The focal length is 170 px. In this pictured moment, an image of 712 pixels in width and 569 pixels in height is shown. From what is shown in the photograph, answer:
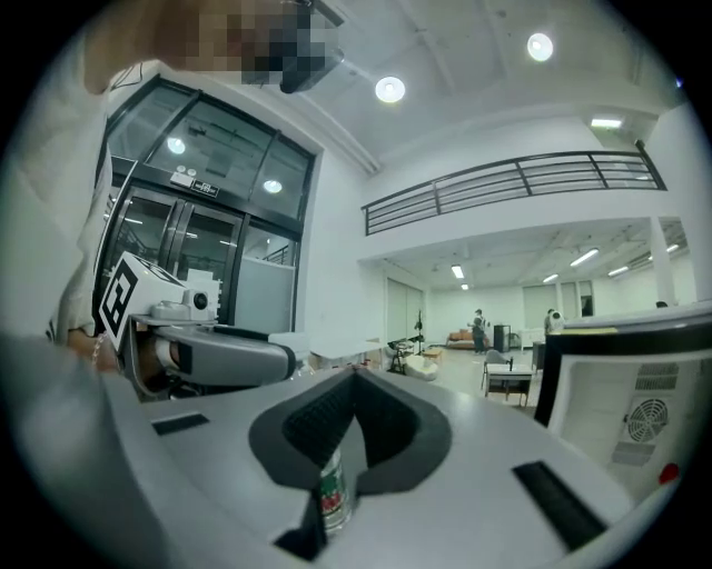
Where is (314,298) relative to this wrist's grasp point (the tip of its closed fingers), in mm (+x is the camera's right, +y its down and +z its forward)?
(-685, 138, 2423)

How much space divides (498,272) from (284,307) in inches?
223.92

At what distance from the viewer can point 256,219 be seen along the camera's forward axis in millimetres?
2129

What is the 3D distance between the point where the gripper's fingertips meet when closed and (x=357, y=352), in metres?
2.233

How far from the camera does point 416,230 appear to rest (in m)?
2.674

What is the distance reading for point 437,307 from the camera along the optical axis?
6702 millimetres

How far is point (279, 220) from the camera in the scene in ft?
7.750

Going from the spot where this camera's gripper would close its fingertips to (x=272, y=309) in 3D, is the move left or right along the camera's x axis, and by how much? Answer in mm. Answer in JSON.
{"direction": "left", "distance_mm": 1277}

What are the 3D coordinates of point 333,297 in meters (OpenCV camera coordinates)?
(-0.446, 0.194, 2.851)

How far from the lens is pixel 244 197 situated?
1.988m

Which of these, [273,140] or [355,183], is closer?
[273,140]

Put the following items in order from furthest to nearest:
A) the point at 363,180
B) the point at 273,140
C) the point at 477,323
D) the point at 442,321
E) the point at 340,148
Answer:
the point at 442,321 → the point at 477,323 → the point at 363,180 → the point at 340,148 → the point at 273,140

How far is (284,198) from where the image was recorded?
2547mm

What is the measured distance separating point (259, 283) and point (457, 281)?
20.451 feet

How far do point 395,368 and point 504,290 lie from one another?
5.198 metres

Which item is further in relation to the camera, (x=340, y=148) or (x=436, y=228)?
(x=340, y=148)

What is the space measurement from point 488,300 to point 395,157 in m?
6.003

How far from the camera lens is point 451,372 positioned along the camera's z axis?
12.232ft

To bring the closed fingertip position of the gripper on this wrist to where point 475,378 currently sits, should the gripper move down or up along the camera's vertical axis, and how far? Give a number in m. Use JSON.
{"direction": "down", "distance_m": 2.101}

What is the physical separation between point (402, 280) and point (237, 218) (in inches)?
178.09

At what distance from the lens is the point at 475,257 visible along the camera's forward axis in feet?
10.392

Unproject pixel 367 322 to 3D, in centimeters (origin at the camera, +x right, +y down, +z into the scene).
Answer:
(18.6, 80.3, 358.7)

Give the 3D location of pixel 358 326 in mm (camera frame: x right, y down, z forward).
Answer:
(-7, 816, 3337)

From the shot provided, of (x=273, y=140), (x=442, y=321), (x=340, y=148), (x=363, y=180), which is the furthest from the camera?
(x=442, y=321)

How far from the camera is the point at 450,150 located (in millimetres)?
2592

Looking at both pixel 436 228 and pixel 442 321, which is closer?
pixel 436 228

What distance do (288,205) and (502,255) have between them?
4.362m
